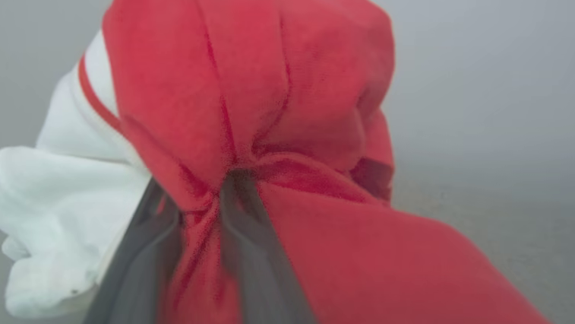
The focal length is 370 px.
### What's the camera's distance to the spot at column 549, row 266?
14.1 in

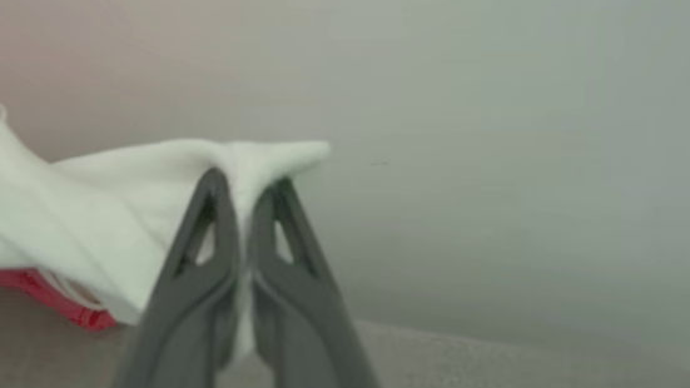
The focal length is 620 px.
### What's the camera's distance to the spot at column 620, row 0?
12.2 in

